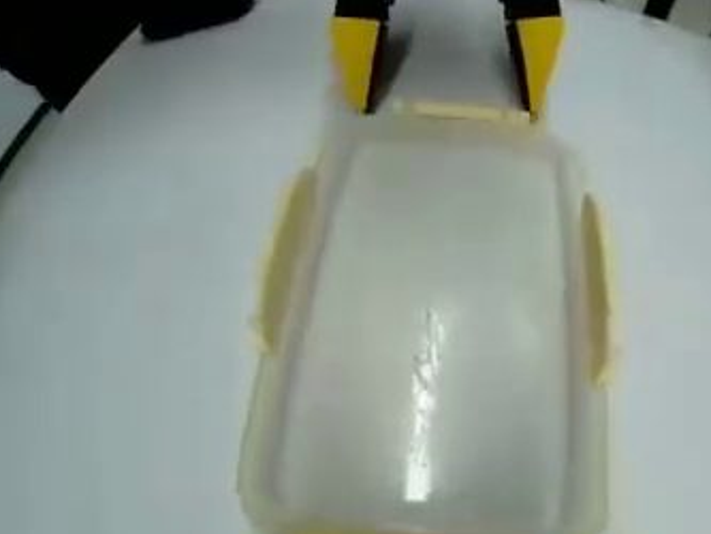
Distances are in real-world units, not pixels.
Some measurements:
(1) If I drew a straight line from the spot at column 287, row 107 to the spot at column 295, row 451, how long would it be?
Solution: About 0.172 m apart.
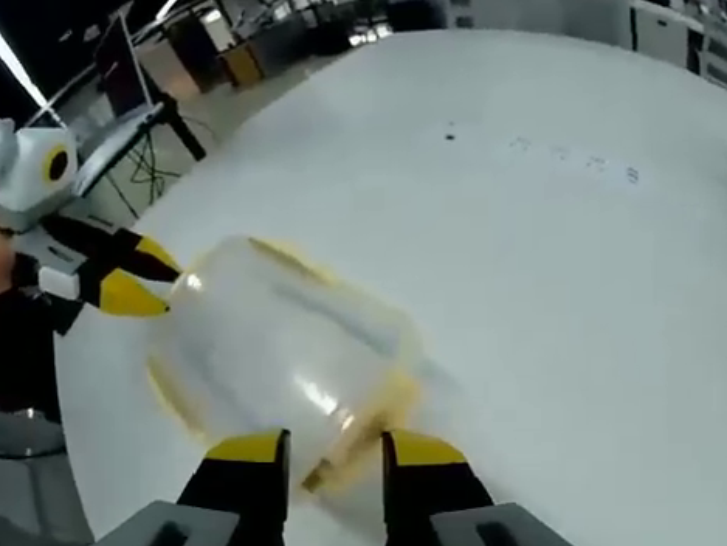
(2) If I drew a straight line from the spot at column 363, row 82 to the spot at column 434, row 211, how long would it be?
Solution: About 0.428 m apart.
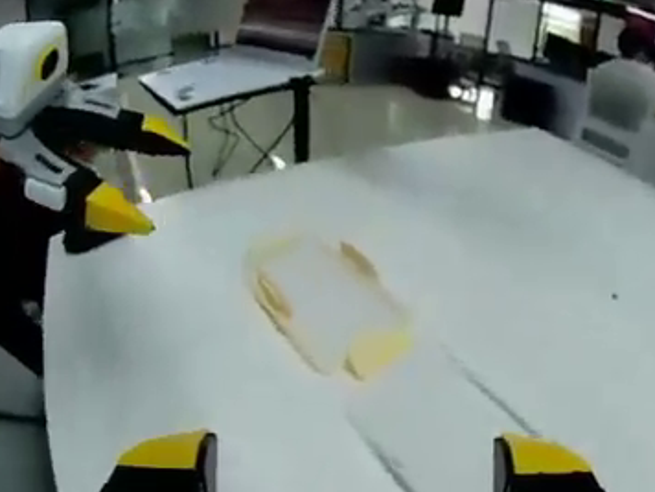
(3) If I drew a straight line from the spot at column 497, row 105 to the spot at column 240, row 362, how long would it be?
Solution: About 5.145 m apart.
